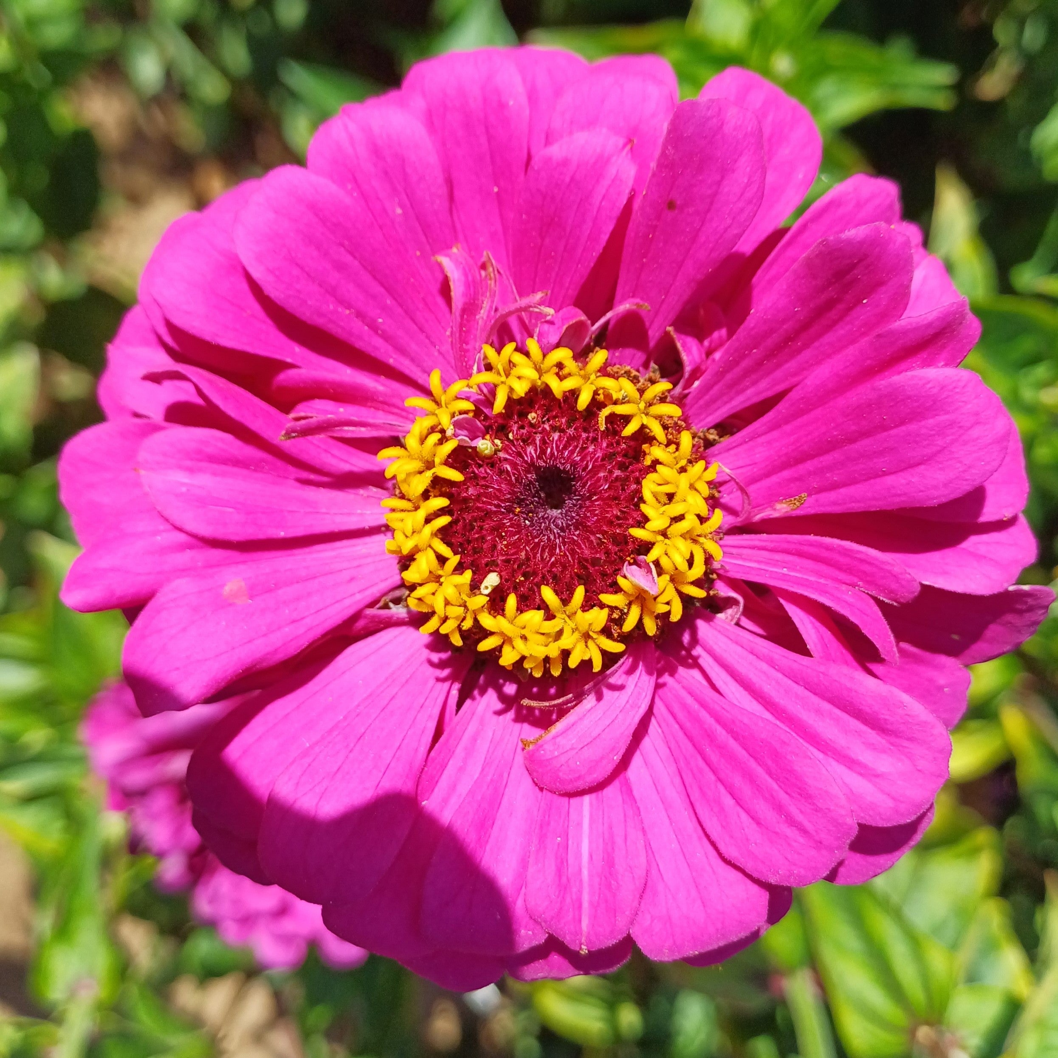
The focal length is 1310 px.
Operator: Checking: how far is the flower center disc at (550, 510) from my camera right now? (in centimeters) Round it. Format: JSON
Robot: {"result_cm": 13}
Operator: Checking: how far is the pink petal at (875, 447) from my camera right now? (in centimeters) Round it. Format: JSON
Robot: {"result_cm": 11}
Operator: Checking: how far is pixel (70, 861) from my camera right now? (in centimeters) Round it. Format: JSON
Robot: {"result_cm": 17}
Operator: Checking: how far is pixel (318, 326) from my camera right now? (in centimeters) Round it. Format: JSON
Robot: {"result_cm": 13}
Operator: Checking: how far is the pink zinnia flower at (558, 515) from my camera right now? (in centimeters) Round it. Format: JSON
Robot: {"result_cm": 13}
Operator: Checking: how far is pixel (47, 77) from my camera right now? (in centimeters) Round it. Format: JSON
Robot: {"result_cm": 18}
